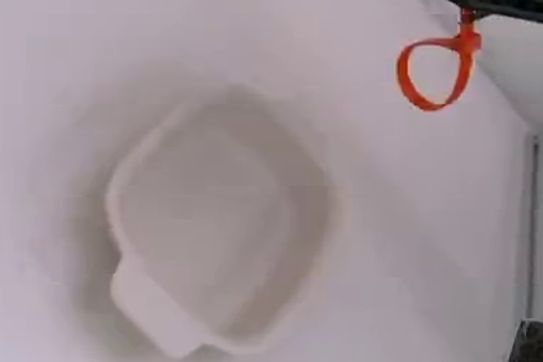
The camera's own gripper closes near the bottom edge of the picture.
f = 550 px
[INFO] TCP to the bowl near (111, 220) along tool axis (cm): 18
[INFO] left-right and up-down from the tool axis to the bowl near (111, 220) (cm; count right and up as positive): (-7, -9)
